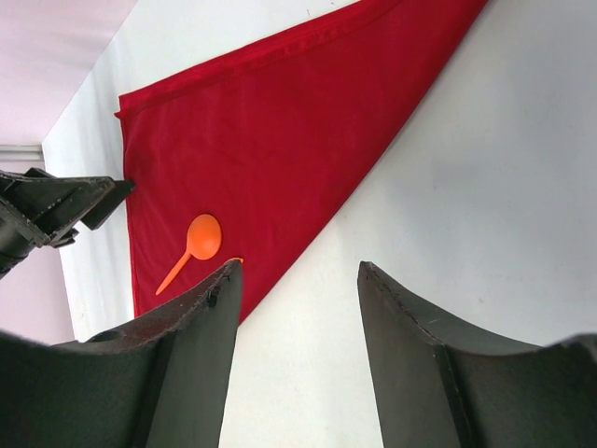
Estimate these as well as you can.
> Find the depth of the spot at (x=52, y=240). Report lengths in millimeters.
Depth: 360 millimeters.
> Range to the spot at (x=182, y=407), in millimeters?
Close to 75 millimeters.
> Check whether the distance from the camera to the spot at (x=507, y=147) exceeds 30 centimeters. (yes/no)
No
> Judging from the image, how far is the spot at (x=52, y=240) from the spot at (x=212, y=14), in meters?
Close to 0.264 meters.
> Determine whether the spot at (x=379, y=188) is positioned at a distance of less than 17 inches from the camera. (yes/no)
Yes
